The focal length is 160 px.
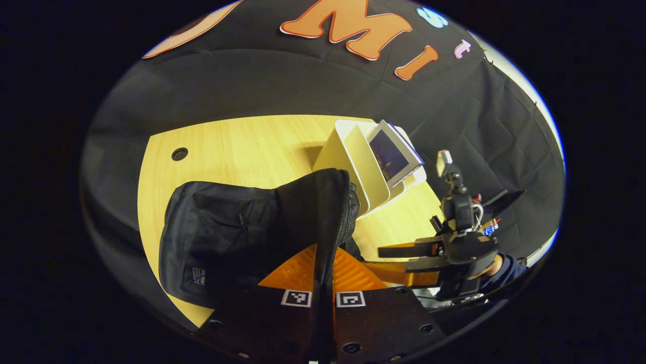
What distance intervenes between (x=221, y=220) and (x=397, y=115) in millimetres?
1052

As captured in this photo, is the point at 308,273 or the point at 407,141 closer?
the point at 308,273

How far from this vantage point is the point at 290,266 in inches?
3.84

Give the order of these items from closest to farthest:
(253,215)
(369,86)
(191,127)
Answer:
(253,215), (191,127), (369,86)

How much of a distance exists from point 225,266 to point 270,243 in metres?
0.114

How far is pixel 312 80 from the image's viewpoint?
44.5 cm

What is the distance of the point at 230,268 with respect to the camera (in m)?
0.239

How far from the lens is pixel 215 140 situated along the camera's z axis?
1.442 feet

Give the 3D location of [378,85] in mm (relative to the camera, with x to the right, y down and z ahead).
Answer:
(251, -504, 554)

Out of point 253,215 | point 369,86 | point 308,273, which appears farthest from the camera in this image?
point 369,86

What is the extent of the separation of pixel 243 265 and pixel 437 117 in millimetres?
1406

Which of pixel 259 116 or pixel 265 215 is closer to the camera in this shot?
pixel 265 215

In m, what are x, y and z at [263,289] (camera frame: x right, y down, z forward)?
(-0.032, 0.064, 0.066)

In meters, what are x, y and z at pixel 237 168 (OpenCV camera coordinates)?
(-0.246, -0.057, 0.421)

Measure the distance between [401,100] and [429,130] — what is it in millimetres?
472

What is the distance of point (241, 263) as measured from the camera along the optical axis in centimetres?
25.7

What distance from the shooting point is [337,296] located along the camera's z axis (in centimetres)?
6.5

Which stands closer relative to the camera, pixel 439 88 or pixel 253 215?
pixel 253 215

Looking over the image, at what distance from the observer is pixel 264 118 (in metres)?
0.566

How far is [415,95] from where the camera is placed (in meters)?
0.663

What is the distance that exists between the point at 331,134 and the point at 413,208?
508 millimetres

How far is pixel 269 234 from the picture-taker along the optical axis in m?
0.310

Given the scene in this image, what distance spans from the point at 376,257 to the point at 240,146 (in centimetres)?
58.3
